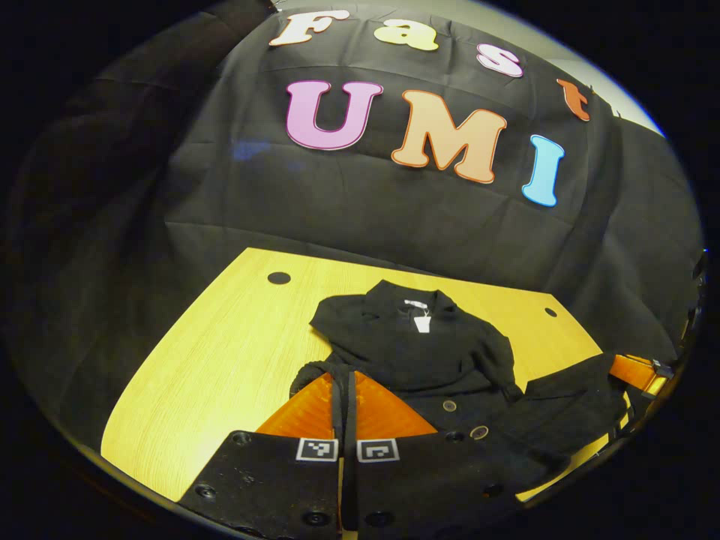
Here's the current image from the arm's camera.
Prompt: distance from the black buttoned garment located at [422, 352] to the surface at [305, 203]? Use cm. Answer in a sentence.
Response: The segment joining the black buttoned garment located at [422, 352] and the surface at [305, 203] has a length of 59.4 cm.

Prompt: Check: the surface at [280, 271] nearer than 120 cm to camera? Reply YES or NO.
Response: YES

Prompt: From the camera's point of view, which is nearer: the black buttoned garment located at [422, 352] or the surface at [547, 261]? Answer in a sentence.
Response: Out of the black buttoned garment located at [422, 352] and the surface at [547, 261], closest to the camera is the black buttoned garment located at [422, 352].

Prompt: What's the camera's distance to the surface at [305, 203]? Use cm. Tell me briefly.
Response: The surface at [305, 203] sits 70.3 cm from the camera.

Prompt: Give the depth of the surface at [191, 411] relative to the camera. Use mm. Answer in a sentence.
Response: Relative to the camera, the surface at [191, 411] sits at a depth of 175 mm.

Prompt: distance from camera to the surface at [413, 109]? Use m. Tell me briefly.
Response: The depth of the surface at [413, 109] is 0.526 m.

